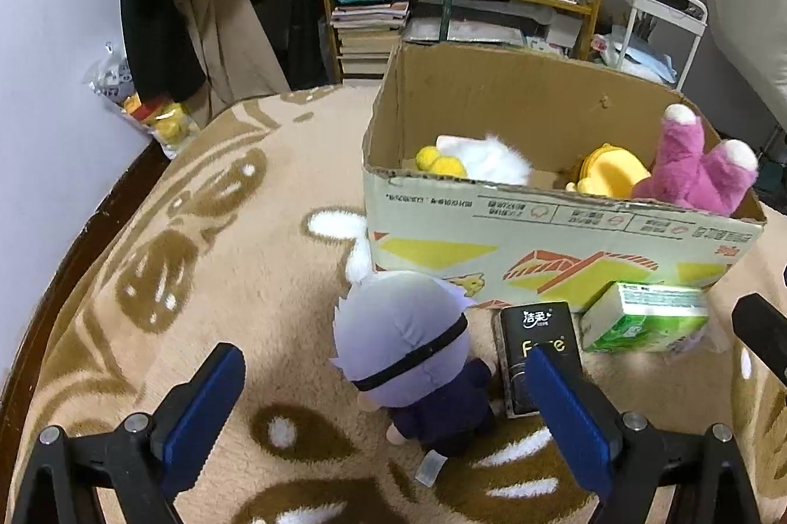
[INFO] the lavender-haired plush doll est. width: 62 millimeters
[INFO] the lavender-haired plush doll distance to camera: 164 millimeters
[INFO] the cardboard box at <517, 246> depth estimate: 163 millimeters
